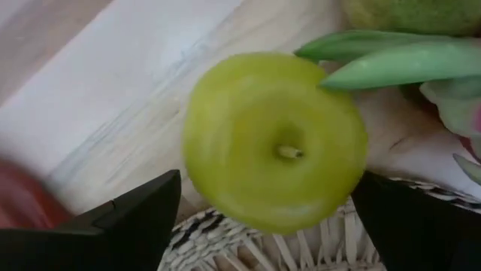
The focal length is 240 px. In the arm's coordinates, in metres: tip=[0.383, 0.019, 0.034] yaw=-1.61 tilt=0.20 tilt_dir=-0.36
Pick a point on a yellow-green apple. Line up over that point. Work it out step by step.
Yellow-green apple: at (273, 150)
Where the gripper would land: (265, 180)
Offset right in the picture ≈ -0.002 m
Offset up in the picture ≈ 0.019 m
Picture right, in the arm's axes = (cos(yaw), sin(yaw)) = (cos(-1.61), sin(-1.61)) = (-0.039, -0.999)
Picture up, in the arm's axes = (-sin(yaw), cos(yaw)) = (0.999, -0.039)
Move = offset right · picture right + offset up · picture up = -0.002 · (-0.039, -0.999) + 0.019 · (0.999, -0.039) = (0.019, 0.001) m
New position = tip + move = (0.383, 0.019) + (0.019, 0.001) = (0.402, 0.020) m
Distance to move = √(0.019² + 0.001²) = 0.019 m
Lined up before the move (within 0.02 m)? 0.019 < 0.02, so yes
